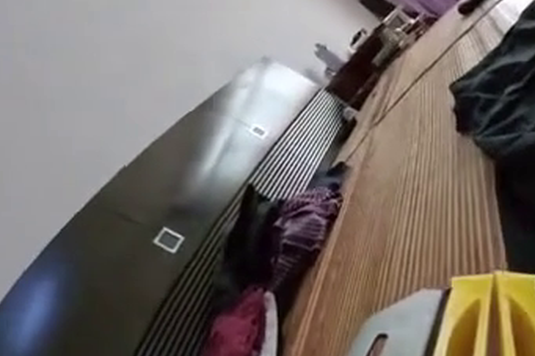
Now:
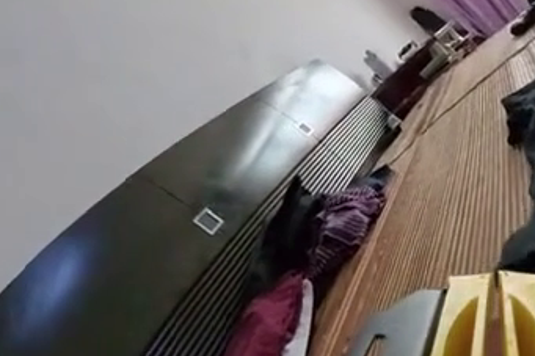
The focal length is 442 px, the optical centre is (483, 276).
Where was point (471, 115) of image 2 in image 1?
[422, 102]
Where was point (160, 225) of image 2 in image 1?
[121, 250]
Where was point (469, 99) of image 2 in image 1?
[420, 85]
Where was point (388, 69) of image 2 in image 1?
[339, 60]
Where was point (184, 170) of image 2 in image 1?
[142, 188]
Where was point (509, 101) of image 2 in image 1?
[456, 86]
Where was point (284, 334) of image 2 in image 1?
[250, 353]
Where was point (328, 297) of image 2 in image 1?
[293, 307]
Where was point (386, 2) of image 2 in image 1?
out of view
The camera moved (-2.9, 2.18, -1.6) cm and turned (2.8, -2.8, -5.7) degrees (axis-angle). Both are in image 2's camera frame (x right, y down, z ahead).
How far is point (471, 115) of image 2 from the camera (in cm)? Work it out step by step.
Same point in image 1: (422, 102)
Lens distortion: too large to triangulate
Depth ≈ 101.4 cm
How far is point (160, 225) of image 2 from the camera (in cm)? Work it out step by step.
Same point in image 1: (121, 250)
Lens distortion: too large to triangulate
Depth ≈ 103.4 cm
